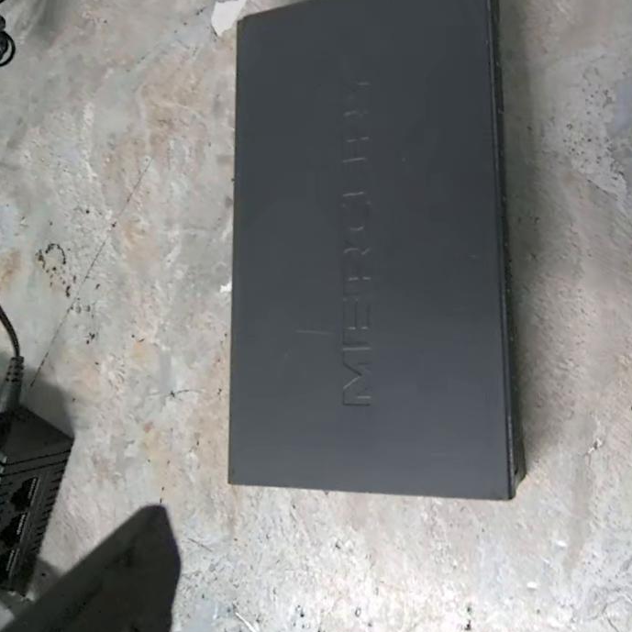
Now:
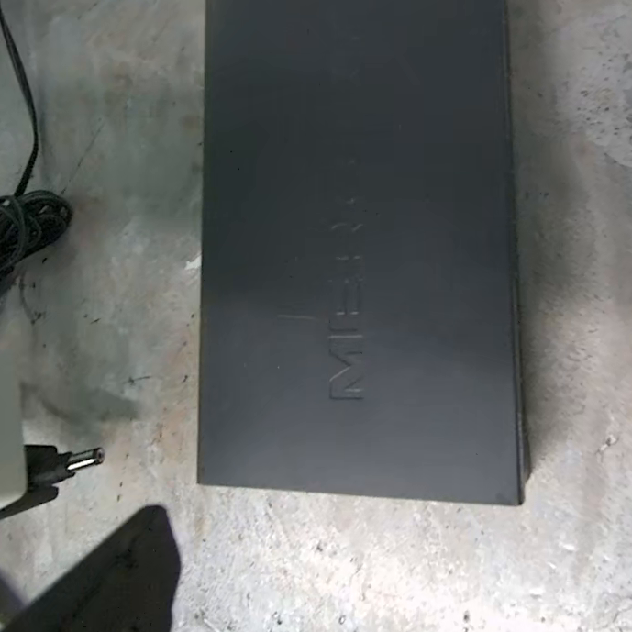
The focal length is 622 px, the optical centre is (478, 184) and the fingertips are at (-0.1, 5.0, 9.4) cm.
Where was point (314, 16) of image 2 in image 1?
[329, 65]
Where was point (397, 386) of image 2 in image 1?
[402, 393]
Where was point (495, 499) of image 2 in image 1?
[489, 495]
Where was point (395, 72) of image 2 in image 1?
[399, 113]
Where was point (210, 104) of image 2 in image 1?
[240, 144]
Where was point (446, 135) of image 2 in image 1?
[443, 167]
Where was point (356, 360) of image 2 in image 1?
[365, 370]
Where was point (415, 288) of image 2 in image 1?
[417, 304]
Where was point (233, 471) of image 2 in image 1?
[257, 473]
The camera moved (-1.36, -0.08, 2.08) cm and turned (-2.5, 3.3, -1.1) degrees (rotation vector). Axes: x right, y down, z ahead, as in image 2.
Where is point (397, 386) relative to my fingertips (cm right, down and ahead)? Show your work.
Same point in image 1: (402, 393)
Lens distortion: small
Corrected for the turn = (402, 393) rotated by (2.5, -3.3, 1.1) degrees = (363, 363)
Disparity in x = 363 - 397 = -34 px
Pixels from centre = 363 - 478 = -115 px
Depth = (focal length * move right - pixels from centre * move ahead) / disparity = (622 * (-1.36) - (-115) * 2.08) / (-34) = (-845.92 - (-239.2)) / (-34) = -606.72 / (-34) = 17.8 cm
Right of the camera ~ -2.3 cm
Down from the camera ~ 5.5 cm
Offset = (right, down, depth) - fingertips = (-2.3, 5.5, 17.8) - (-0.1, 5.0, 9.4) = (-2.2, 0.5, 8.4) cm
Between the fingers? no
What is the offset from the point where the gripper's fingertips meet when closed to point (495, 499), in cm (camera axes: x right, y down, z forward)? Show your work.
Same point in image 1: (489, 495)
Lens distortion: small
Corrected for the turn = (489, 495) rotated by (2.5, -3.3, 1.1) degrees = (448, 462)
Disparity in x = 448 - 495 = -47 px
Pixels from centre = 448 - 478 = -30 px
Depth = (focal length * move right - pixels from centre * move ahead) / disparity = (622 * (-1.36) - (-30) * 2.08) / (-47) = (-845.92 - (-62.4)) / (-47) = -783.52 / (-47) = 16.7 cm
Right of the camera ~ 0.5 cm
Down from the camera ~ 7.9 cm
Offset = (right, down, depth) - fingertips = (0.5, 7.9, 16.7) - (-0.1, 5.0, 9.4) = (0.6, 2.9, 7.3) cm
Between the fingers? no
